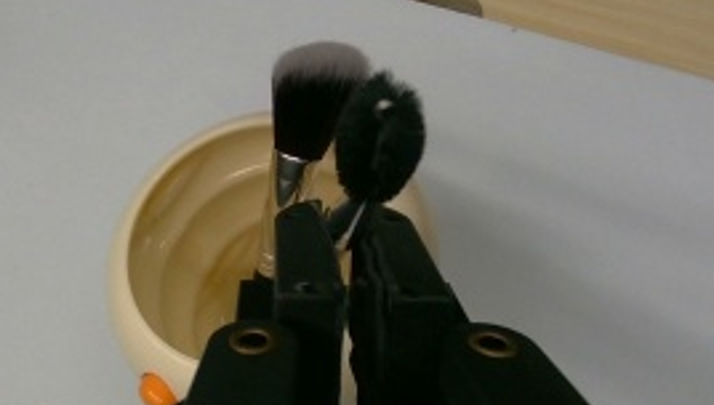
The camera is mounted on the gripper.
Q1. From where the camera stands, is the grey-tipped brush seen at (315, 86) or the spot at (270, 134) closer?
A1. grey-tipped brush seen at (315, 86)

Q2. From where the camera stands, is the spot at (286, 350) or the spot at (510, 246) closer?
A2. spot at (286, 350)

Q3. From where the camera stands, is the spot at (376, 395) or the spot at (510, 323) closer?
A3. spot at (376, 395)

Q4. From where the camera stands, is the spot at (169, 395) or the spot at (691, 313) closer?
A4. spot at (169, 395)

